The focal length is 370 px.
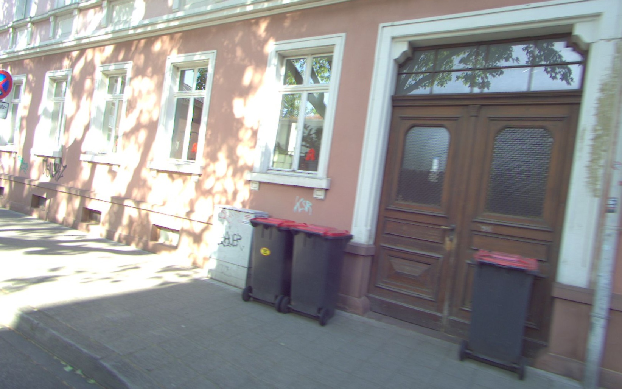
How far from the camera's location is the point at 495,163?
4.35 m

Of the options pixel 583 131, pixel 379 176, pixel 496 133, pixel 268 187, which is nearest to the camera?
pixel 583 131

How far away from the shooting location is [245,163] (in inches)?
237

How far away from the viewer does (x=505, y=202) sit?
421cm

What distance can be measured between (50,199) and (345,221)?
7.96 m

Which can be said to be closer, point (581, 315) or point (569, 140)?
point (581, 315)

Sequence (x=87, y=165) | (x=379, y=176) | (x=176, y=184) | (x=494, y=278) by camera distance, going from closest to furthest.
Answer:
(x=494, y=278), (x=379, y=176), (x=176, y=184), (x=87, y=165)

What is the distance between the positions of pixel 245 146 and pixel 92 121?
185 inches

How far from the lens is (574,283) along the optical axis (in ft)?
11.8

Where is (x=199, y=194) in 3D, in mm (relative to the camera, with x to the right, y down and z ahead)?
(-1940, 7, 6532)

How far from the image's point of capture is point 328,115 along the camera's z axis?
208 inches

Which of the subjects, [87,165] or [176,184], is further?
[87,165]

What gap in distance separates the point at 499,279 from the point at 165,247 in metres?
5.55

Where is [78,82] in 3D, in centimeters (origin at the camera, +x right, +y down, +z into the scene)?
(-555, -257, 908)

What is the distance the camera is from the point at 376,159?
487cm

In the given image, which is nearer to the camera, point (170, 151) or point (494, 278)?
point (494, 278)

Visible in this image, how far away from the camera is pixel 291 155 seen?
5.94 metres

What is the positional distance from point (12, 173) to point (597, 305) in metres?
13.2

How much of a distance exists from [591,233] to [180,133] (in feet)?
22.6

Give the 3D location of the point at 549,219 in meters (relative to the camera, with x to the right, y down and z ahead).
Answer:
(2.55, 0.26, 3.95)

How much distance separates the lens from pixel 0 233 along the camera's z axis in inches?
282

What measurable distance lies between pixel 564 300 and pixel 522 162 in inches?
57.8

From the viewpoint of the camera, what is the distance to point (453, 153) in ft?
14.9
